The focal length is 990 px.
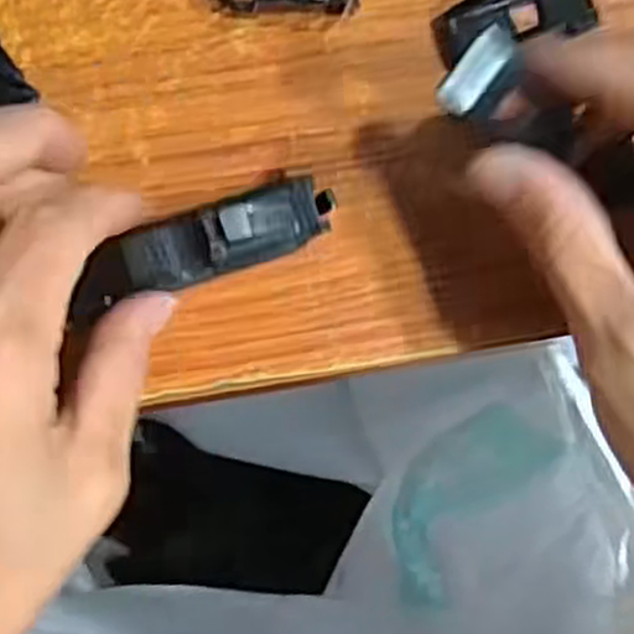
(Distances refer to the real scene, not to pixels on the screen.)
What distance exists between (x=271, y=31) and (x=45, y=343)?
0.404 ft

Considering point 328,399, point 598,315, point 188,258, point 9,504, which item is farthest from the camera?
point 328,399

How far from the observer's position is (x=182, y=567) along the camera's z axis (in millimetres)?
772

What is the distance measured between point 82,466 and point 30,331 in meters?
0.036

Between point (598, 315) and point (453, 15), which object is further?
point (453, 15)

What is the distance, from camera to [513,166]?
0.229 m

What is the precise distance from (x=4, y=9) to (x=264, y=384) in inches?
4.89

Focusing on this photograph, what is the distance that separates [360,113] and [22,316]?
12.1 cm

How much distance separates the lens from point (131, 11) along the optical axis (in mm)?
267

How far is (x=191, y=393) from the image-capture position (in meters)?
0.253

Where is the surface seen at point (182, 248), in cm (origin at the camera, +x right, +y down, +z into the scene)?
(-3.4, -1.8, 25.0)

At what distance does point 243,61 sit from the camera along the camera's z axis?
0.882ft

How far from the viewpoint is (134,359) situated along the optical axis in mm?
229

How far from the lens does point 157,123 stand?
0.862ft

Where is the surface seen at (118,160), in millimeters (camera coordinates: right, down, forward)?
(-53, -42, 260)

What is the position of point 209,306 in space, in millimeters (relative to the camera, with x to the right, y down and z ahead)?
(-28, -3, 257)

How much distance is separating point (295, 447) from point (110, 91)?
1.540 feet

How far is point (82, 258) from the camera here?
20.5cm

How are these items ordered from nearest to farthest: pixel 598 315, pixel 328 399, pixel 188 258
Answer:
pixel 598 315
pixel 188 258
pixel 328 399

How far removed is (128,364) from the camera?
22.7 centimetres

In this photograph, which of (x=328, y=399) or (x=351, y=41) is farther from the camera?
(x=328, y=399)

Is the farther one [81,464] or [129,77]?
[129,77]

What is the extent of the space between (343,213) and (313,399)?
43.8 cm
